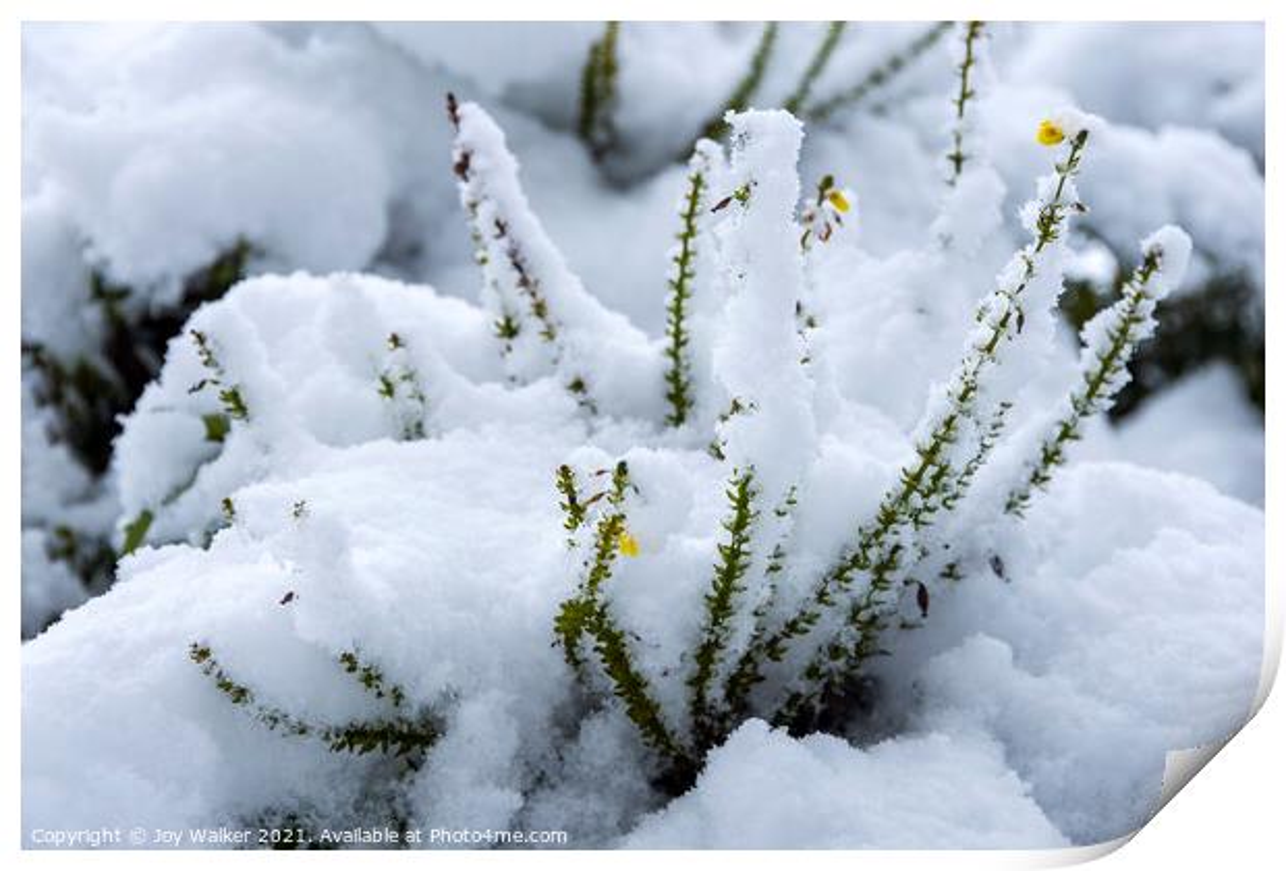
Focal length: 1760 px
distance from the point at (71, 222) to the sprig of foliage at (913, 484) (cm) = 37
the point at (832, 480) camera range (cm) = 53
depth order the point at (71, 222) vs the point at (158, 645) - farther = point at (71, 222)
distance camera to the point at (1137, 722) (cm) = 54
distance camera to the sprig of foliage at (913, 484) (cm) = 51
